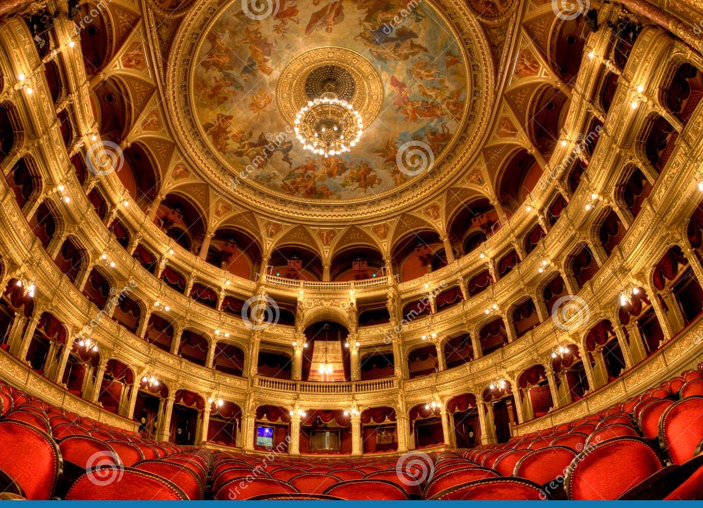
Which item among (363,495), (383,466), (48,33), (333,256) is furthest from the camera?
(333,256)

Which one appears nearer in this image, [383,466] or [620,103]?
[383,466]

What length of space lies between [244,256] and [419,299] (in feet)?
28.1

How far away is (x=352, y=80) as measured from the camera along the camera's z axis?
2003cm

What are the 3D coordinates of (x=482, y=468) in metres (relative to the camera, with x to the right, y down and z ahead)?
(1.16, 1.91, 4.15)

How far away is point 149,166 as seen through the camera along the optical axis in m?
18.8

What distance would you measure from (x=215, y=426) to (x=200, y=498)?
47.7ft

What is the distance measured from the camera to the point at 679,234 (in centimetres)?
1062

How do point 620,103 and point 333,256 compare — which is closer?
point 620,103

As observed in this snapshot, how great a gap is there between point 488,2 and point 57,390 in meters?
18.2

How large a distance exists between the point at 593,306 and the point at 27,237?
50.4 feet

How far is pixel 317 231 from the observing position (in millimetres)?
22774

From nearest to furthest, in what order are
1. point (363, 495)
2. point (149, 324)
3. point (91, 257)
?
point (363, 495)
point (91, 257)
point (149, 324)

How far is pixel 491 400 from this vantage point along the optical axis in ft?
53.0

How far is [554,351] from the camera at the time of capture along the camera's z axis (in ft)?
46.6

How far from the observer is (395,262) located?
893 inches

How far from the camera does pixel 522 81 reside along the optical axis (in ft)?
55.6

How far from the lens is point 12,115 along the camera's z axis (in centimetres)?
1094

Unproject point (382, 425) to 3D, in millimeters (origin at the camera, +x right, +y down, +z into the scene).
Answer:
(1208, 6684, 18044)

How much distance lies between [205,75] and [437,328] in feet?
46.0

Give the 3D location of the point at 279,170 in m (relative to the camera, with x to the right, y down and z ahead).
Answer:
(-3.47, -4.00, 21.84)

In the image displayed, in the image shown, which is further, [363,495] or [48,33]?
[48,33]

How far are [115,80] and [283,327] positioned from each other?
11425 millimetres
